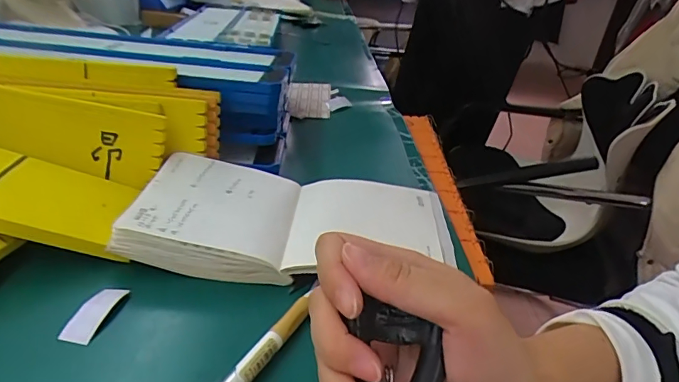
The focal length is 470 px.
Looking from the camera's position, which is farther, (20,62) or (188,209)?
(20,62)

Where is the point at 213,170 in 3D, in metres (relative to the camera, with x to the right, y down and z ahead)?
(-0.111, -0.018, 0.417)

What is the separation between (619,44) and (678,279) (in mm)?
2262

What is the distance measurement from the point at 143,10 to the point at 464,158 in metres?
0.92

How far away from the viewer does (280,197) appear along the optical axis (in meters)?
0.40

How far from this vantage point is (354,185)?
16.87 inches

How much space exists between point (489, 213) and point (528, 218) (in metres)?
0.12

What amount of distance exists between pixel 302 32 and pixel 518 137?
69.2 centimetres

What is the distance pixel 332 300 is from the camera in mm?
201

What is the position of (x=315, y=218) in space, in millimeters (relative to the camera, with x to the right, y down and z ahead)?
(-19, 23, 383)

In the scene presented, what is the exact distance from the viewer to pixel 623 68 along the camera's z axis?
108.7 cm

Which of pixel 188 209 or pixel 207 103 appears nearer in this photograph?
pixel 188 209

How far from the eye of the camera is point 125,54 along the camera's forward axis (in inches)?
22.12

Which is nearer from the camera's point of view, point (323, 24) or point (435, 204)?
point (435, 204)

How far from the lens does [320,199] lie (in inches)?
15.90

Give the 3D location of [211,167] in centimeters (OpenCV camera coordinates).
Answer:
(-11.5, -2.1, 42.2)

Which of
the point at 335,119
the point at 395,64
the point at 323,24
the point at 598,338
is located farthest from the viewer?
the point at 395,64

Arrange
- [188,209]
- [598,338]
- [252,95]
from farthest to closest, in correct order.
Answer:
[252,95], [188,209], [598,338]

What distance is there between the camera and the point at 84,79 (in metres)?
0.44

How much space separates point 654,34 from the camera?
104.0cm

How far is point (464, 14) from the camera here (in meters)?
1.33

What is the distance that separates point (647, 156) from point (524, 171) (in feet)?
0.81

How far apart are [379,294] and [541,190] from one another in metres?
0.74
